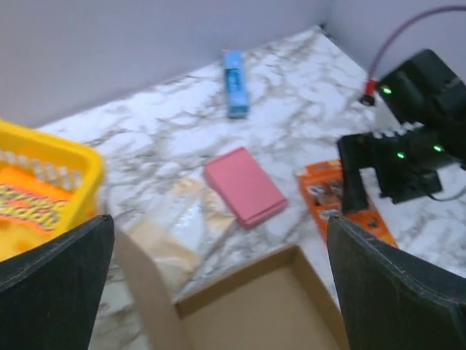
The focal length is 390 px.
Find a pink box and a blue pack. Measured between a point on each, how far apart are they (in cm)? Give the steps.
Pink box: at (233, 174), depth ~ 63.4 cm
Blue pack: at (233, 57), depth ~ 78.5 cm
Offset across the image ~ 23.7 cm
Depth offset = 78.5 - 63.4 = 15.1 cm
Distance = sqrt(offset across the image**2 + depth offset**2) = sqrt(23.7**2 + 15.1**2) = 28.1 cm
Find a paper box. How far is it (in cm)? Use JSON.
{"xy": [255, 339], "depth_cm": 51.9}
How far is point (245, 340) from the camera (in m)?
0.517
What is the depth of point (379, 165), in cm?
49.8
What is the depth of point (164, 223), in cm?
52.5
